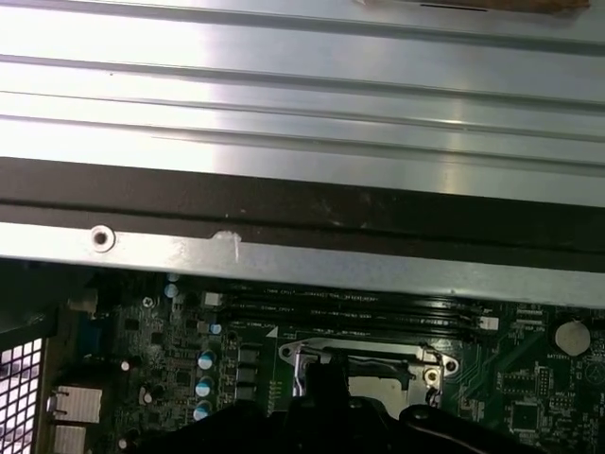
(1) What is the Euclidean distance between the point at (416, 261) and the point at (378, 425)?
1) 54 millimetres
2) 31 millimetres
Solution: 1) 54 millimetres
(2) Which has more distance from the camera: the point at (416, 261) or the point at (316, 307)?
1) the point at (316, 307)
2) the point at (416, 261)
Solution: 1) the point at (316, 307)
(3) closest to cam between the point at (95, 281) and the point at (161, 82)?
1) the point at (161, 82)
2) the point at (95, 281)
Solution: 2) the point at (95, 281)
